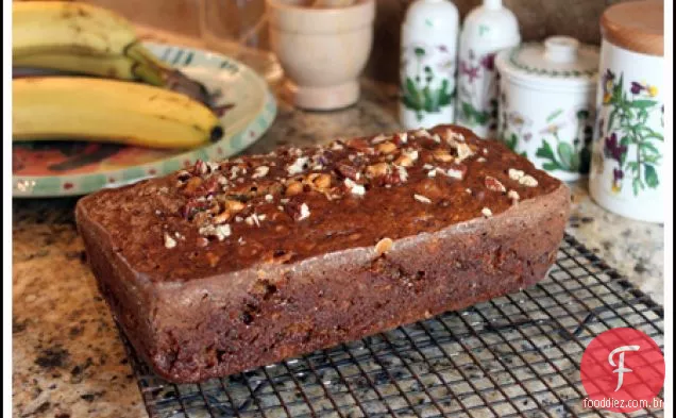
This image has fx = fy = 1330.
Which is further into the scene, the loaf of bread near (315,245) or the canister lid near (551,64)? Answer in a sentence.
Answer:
Measured from the camera, the farther of the loaf of bread near (315,245) and the canister lid near (551,64) is the canister lid.
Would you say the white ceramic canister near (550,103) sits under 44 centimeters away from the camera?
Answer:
no
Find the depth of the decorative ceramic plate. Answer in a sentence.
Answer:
From the viewpoint of this photo, the decorative ceramic plate is 88.6 centimeters away.
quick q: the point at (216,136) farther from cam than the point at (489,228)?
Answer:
yes
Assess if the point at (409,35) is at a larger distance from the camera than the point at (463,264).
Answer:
yes
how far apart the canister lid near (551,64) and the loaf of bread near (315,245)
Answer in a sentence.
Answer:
A straight line from the canister lid near (551,64) to the loaf of bread near (315,245) would be 24.9 centimeters long.
